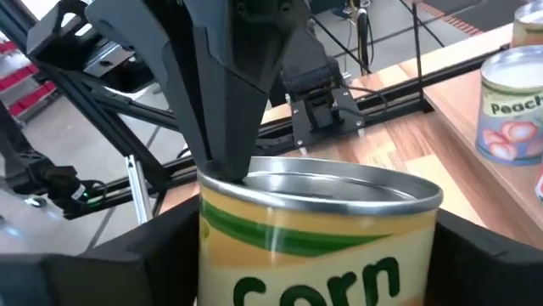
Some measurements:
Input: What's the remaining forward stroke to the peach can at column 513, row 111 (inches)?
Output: 6.2 inches
